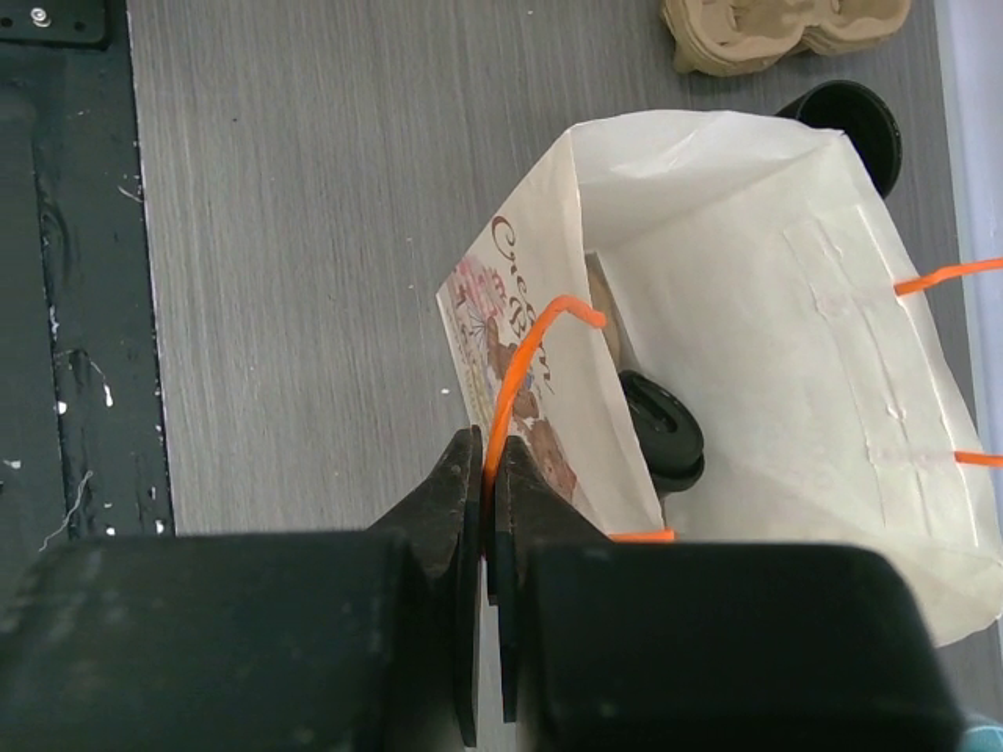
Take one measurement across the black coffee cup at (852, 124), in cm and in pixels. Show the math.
Physical size: about 8.0 cm
Endpoints: (809, 91), (901, 162)
Apparent size = sqrt((901 - 809)^2 + (162 - 91)^2) = 116 px
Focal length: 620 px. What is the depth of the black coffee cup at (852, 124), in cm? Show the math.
Distance = focal length * physical size / apparent size = 620 * 8.0 / 116 = 42.8 cm
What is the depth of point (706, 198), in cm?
29.2
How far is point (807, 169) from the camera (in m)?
0.259
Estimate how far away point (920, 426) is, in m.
0.255
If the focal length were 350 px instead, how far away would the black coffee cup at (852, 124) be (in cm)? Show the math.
Distance = focal length * physical size / apparent size = 350 * 8.0 / 116 = 24.1 cm
